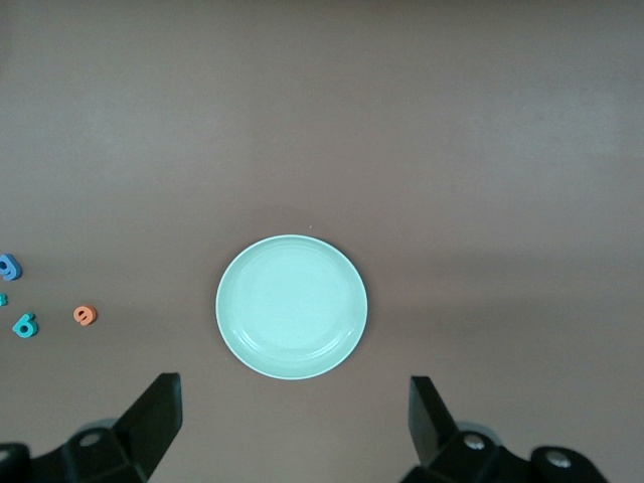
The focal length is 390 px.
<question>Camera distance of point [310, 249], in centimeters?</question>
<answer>51.7 cm.</answer>
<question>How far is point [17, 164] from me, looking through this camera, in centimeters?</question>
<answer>50.1 cm.</answer>
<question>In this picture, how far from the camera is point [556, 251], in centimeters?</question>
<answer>52.9 cm.</answer>
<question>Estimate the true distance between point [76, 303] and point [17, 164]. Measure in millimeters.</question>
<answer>196 mm.</answer>
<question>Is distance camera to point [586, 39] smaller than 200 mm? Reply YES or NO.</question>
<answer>NO.</answer>
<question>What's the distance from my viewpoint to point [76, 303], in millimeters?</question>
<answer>531 mm.</answer>
